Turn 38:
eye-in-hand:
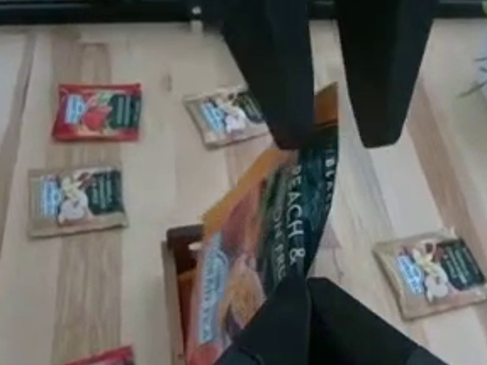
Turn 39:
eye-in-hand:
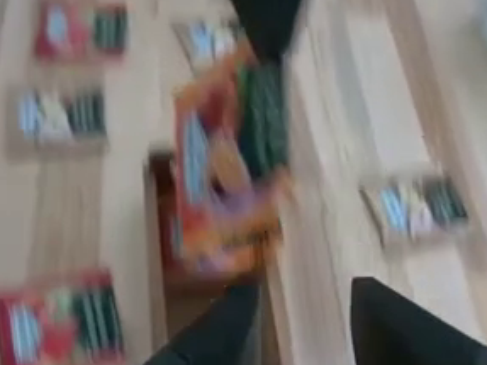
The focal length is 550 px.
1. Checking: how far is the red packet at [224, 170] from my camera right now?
~183 mm.
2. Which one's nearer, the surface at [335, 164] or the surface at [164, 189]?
The surface at [164, 189].
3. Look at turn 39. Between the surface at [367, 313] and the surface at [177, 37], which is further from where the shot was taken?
The surface at [177, 37].
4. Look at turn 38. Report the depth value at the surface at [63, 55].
~555 mm.
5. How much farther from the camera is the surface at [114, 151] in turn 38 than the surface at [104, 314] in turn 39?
126 mm.
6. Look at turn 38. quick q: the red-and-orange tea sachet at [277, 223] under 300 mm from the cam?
Yep.
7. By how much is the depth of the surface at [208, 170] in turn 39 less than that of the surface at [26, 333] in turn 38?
191 mm.
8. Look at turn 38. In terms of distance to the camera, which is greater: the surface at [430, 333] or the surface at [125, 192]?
The surface at [125, 192].
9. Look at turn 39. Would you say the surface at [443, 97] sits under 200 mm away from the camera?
Nope.
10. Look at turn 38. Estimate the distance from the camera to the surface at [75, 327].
~385 mm.
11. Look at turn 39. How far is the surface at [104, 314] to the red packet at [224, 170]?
~213 mm.
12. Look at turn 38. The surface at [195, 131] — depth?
~504 mm.
